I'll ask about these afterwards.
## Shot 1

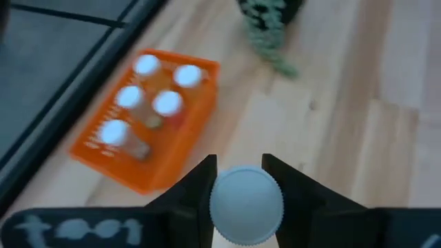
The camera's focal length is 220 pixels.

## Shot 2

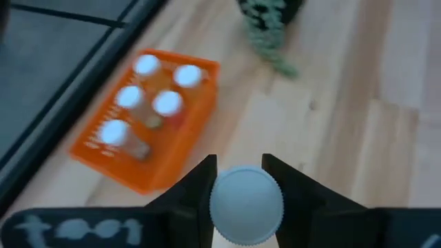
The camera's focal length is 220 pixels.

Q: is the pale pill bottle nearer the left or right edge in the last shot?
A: Left
